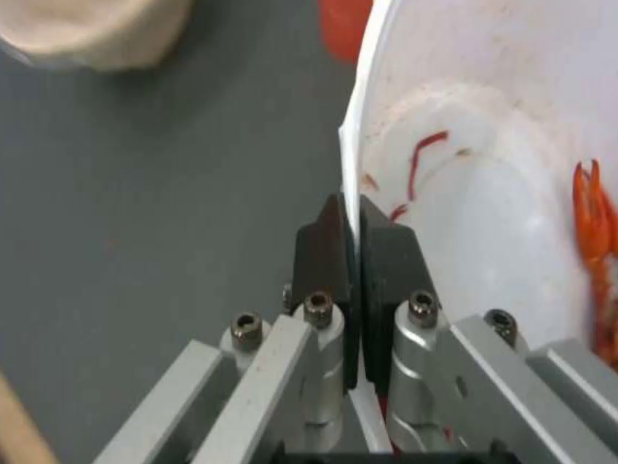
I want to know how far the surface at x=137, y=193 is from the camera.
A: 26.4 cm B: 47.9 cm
A
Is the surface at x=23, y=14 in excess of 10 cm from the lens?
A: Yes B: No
A
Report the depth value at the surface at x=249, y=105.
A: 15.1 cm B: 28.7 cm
B
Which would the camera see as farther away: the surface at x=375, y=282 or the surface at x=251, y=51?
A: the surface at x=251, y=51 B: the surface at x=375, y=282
A
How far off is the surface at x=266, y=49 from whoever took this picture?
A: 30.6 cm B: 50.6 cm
A
